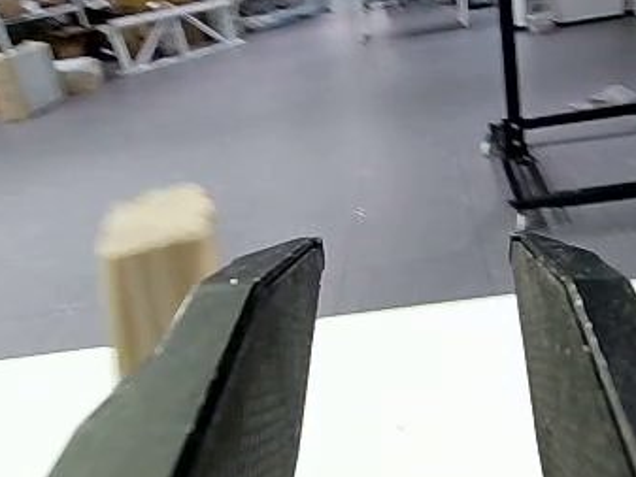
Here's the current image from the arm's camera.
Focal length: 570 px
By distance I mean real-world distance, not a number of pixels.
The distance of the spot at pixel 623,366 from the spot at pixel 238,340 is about 4.2 cm.
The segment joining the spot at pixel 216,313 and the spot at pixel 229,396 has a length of 1.1 cm.
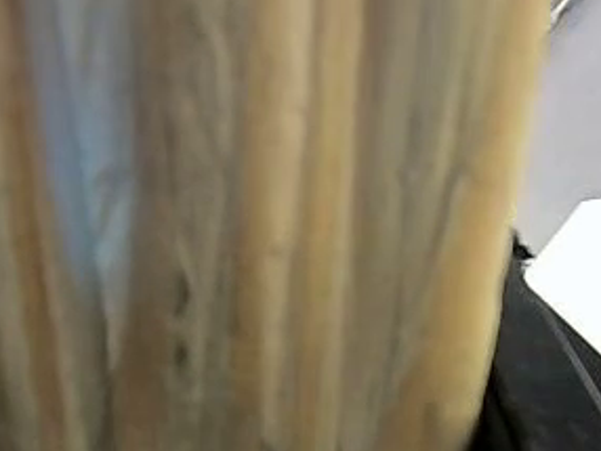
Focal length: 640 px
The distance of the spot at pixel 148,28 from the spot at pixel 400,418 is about 4.1 cm.
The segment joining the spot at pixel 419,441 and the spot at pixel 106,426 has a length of 2.8 cm.
